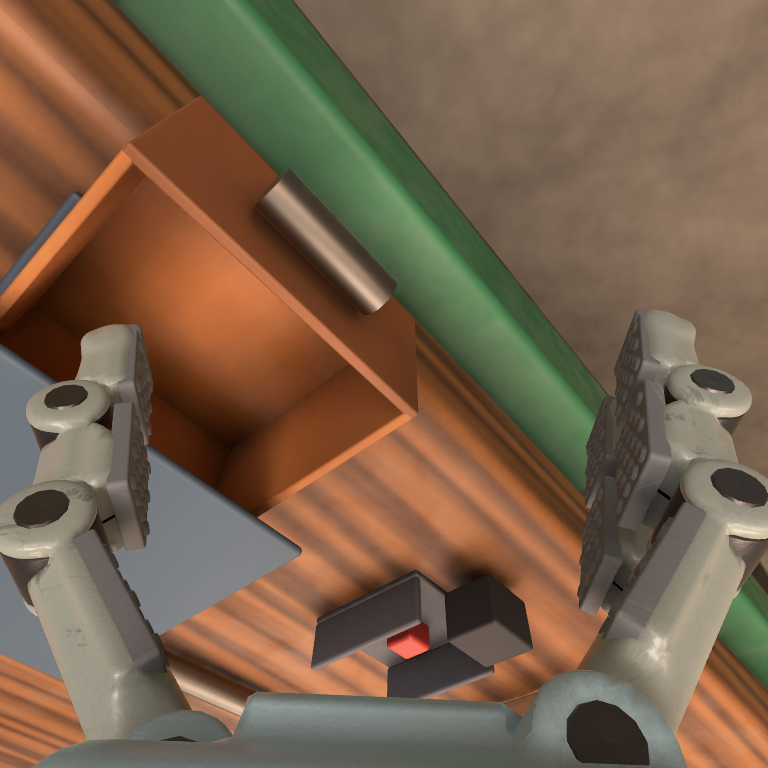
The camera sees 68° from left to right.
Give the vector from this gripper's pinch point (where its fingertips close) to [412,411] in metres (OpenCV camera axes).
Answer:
(0.010, 0.013, 0.044)

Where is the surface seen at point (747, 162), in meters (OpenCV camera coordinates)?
(0.622, -0.379, 0.968)

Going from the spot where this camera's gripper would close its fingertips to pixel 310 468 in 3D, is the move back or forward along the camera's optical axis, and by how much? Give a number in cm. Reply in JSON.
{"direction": "forward", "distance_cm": 6.5}

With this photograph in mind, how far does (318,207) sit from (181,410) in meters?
0.14

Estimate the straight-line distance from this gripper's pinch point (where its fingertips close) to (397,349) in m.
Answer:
0.06

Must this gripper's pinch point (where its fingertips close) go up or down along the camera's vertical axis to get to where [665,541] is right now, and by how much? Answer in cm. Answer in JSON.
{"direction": "down", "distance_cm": 2.5}

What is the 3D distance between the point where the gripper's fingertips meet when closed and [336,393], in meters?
0.10

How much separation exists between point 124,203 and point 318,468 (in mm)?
122

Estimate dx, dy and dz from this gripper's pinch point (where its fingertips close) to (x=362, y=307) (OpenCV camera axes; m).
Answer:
(-0.006, -0.021, 0.040)

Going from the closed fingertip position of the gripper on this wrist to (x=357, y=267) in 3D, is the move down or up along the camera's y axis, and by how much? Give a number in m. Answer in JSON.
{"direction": "up", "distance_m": 0.033}

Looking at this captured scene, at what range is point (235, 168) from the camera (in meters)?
0.18

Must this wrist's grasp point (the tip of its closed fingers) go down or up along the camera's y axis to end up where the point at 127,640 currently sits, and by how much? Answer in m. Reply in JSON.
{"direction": "down", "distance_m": 0.037}

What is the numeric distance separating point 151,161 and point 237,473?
15.0 cm

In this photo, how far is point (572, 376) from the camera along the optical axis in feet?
1.32

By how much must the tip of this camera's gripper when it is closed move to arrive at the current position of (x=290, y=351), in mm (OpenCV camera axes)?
(-40, -11, 103)

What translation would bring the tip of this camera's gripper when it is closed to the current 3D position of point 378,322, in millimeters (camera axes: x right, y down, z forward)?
(-1, -19, 61)

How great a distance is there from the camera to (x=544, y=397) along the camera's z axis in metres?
0.38

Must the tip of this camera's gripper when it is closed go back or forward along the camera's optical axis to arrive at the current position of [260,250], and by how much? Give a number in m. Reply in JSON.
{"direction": "forward", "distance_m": 0.019}

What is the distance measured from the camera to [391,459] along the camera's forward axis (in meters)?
0.30

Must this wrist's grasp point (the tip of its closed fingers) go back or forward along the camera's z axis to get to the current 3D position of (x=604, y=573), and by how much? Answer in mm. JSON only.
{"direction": "back", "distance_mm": 37}
